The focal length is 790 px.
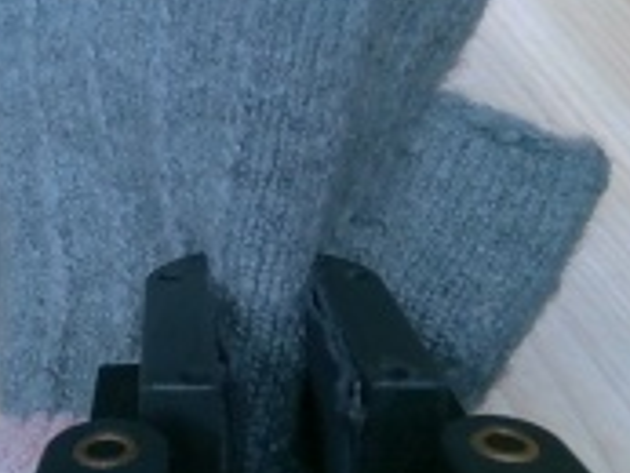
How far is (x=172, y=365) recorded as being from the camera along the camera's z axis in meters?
0.077

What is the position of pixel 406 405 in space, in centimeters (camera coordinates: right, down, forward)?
(0.8, 1.6, 7.7)

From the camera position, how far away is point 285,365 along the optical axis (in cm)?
10.1

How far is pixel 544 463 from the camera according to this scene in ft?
0.229

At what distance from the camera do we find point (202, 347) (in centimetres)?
8.1

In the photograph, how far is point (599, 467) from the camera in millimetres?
215

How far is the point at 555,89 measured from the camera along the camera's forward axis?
0.786ft

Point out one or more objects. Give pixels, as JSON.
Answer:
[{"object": "grey knit glove", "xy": [238, 49]}]

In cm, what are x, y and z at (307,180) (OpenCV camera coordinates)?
(-0.1, -0.8, 10.8)

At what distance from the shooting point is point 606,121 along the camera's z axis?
23.8 cm

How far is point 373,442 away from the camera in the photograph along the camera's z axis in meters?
0.077
